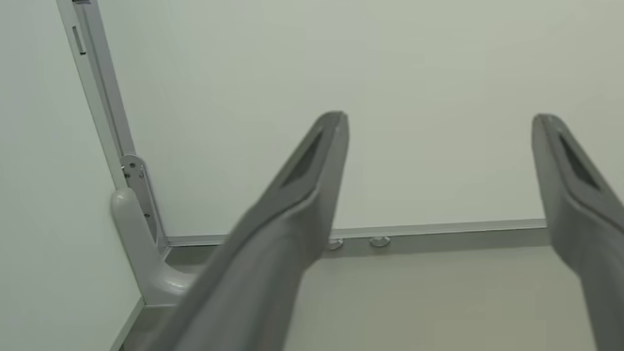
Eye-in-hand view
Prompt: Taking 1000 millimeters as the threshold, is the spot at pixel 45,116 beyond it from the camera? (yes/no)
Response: no

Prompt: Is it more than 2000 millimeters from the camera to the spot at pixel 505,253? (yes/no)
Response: no

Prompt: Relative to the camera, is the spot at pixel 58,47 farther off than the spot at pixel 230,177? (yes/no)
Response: no

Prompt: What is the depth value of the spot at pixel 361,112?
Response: 685 millimeters

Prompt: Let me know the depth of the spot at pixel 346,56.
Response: 644 millimeters

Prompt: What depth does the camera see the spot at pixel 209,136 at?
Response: 738 millimeters

